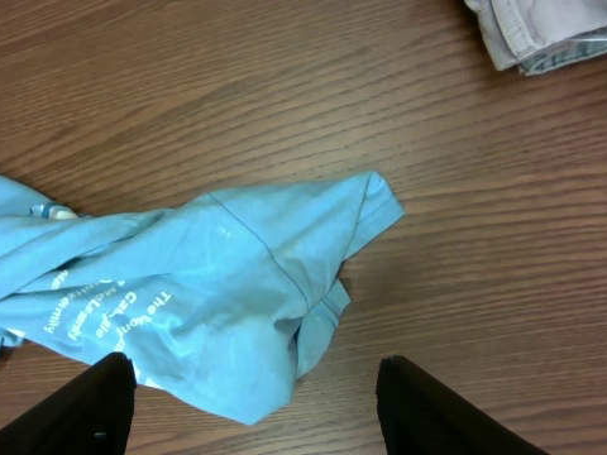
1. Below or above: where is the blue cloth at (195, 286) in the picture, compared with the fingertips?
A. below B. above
B. above
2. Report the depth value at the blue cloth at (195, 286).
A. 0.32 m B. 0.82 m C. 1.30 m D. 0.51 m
A. 0.32 m
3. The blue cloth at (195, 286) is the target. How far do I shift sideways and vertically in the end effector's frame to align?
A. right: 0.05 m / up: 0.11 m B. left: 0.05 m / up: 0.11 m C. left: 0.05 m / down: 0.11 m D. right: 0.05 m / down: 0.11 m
C. left: 0.05 m / down: 0.11 m
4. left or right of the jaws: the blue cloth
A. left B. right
A. left
